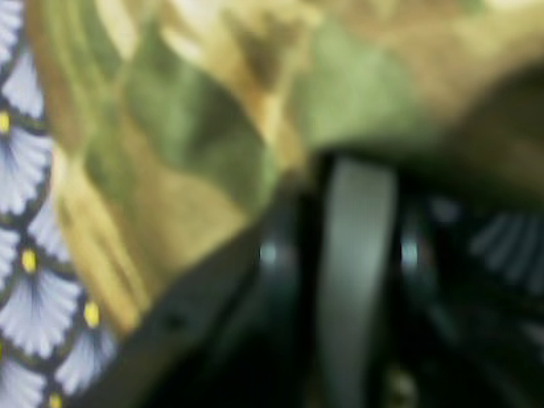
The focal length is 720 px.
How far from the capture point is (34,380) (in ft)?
0.721

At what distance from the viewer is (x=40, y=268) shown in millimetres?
222

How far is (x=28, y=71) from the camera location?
0.233 m

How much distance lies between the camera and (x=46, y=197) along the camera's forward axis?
223 mm

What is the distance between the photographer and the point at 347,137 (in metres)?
0.104

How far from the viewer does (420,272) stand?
93 millimetres

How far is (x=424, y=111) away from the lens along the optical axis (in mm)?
100
